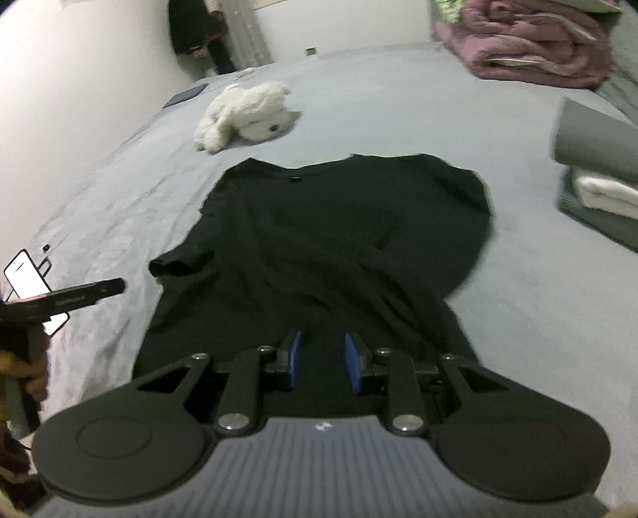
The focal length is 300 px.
Find the real distance, not the image one, between the point at (148, 352) and the point at (123, 176).

Roughly 70.4 centimetres in a straight line.

I'm checking: the point at (333, 277) further than 60 centimetres from the camera? Return a boolean.

False

Depth of the point at (306, 263) from the viewer?

About 29.4 centimetres from the camera.

